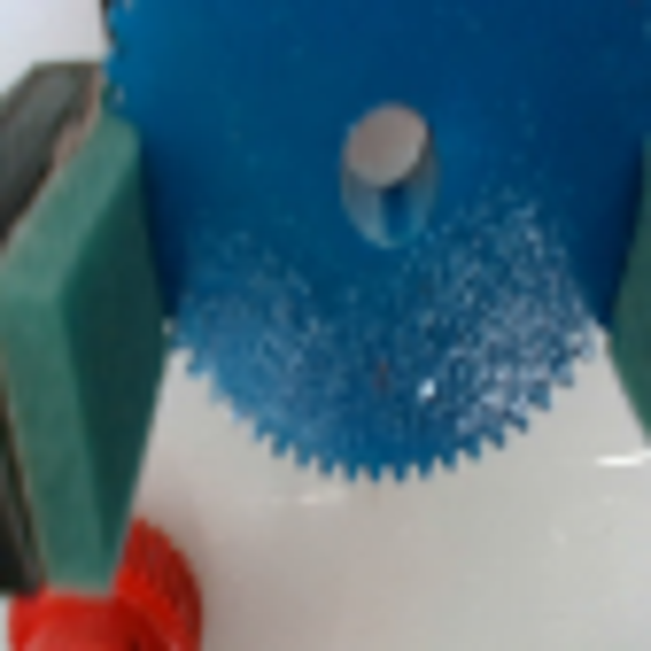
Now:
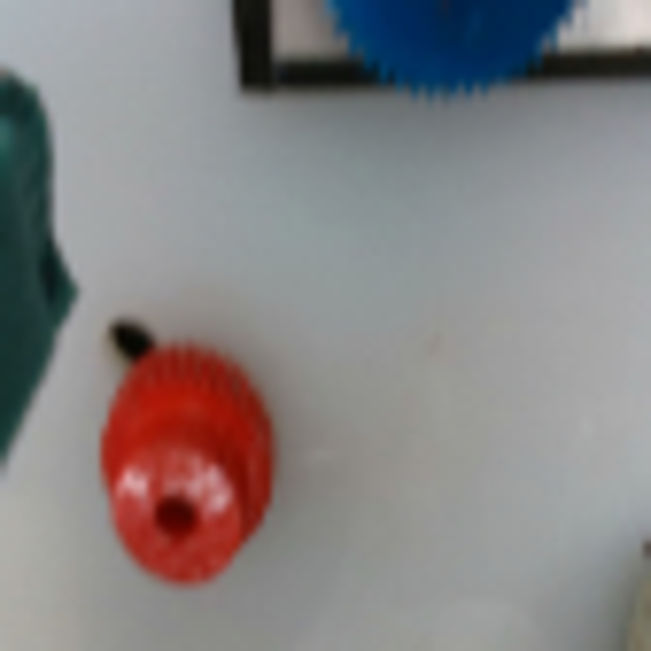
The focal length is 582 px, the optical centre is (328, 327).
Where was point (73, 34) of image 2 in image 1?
out of view
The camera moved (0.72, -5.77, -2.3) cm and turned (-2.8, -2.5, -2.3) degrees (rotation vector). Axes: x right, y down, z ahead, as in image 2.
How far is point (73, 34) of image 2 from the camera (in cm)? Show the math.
Same point in image 1: out of view, so can't triangulate
Depth by eye ≈ 21.7 cm
